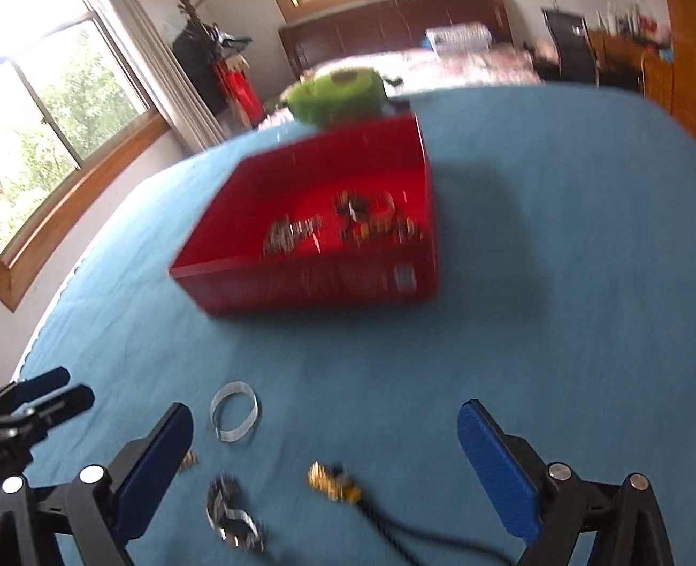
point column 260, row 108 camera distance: 2215 millimetres
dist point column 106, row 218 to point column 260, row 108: 1431 millimetres
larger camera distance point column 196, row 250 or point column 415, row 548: point column 196, row 250
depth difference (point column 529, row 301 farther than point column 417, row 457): 46 millimetres
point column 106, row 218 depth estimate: 1377 millimetres
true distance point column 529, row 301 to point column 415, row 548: 195 millimetres
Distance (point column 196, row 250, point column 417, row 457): 303 millimetres
